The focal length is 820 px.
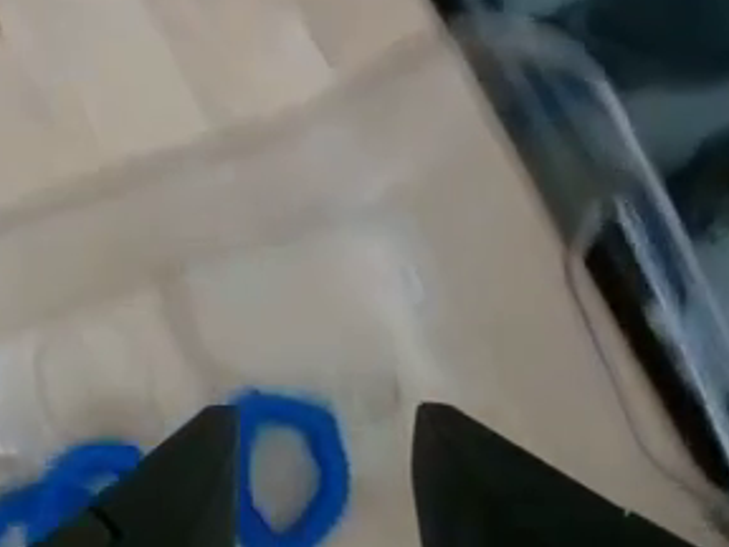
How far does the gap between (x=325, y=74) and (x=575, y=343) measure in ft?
0.43

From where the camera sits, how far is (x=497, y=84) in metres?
0.32

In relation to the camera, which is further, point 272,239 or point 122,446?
point 272,239

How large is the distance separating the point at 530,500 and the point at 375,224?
0.21 meters

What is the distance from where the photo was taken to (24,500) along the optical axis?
9.10 inches

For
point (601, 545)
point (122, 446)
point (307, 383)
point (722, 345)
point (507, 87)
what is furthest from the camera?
point (507, 87)

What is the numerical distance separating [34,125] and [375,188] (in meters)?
0.12

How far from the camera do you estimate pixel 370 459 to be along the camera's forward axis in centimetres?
27.2

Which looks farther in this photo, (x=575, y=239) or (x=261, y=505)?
(x=575, y=239)

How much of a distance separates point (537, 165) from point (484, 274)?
0.154 ft

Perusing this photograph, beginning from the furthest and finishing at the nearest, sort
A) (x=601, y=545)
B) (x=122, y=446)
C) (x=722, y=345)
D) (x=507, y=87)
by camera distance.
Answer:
(x=507, y=87) > (x=722, y=345) > (x=122, y=446) > (x=601, y=545)

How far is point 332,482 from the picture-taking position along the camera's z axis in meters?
0.25

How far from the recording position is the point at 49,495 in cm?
23.3

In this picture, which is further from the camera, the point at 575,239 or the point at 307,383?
the point at 575,239

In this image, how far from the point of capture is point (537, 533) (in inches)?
2.86

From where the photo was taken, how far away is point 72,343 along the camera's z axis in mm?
249

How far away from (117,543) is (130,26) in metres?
0.24

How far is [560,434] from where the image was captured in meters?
0.30

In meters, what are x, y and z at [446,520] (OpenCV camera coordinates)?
(0.009, 0.027, 0.092)

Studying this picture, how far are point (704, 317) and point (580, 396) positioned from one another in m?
0.05

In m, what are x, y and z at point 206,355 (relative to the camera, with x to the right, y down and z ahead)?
(-0.052, 0.027, 0.261)

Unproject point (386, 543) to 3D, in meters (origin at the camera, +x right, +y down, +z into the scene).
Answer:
(0.006, 0.088, 0.268)

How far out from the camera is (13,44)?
10.29 inches
